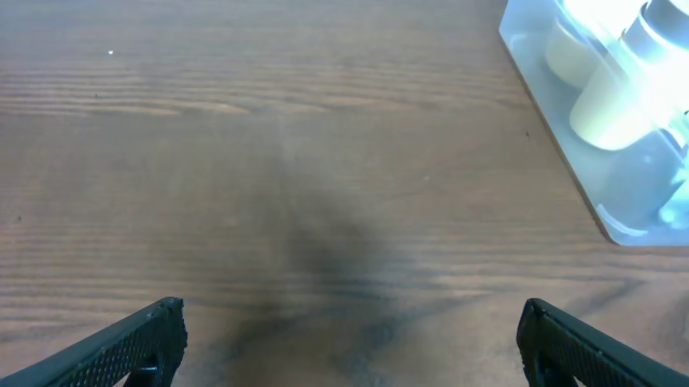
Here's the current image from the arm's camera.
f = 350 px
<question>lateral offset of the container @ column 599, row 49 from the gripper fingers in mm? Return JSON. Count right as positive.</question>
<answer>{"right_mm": 189}</answer>
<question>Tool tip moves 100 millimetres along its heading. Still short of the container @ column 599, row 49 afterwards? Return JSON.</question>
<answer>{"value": true}</answer>
